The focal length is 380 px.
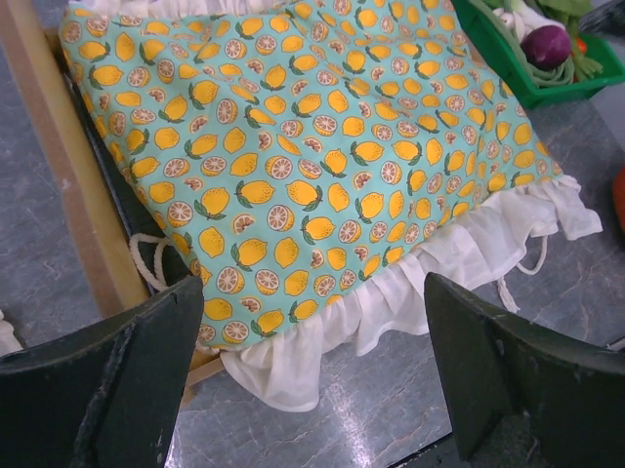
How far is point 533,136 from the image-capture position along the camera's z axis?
1.409ft

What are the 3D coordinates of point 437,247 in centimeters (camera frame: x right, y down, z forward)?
(11.6, 1.2, 37.6)

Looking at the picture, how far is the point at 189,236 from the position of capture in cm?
27.6

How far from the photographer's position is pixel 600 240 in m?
0.594

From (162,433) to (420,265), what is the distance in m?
0.300

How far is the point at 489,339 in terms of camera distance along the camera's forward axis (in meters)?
0.094

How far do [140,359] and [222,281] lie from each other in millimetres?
181

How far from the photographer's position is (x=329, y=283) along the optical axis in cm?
32.3

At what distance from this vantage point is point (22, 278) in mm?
377

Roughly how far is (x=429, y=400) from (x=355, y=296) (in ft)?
0.612

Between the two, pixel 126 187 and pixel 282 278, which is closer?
pixel 282 278

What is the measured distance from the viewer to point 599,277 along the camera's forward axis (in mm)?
567

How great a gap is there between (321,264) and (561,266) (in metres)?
0.429

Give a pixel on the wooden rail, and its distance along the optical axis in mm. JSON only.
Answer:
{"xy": [68, 166], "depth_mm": 174}

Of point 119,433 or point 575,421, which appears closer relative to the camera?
point 575,421

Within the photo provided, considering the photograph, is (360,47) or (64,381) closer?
(64,381)

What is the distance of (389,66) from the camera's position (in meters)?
0.401

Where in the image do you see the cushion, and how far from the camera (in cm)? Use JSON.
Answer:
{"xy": [312, 166], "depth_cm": 31.0}

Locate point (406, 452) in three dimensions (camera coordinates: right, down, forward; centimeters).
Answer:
(9.5, 23.6, 41.1)
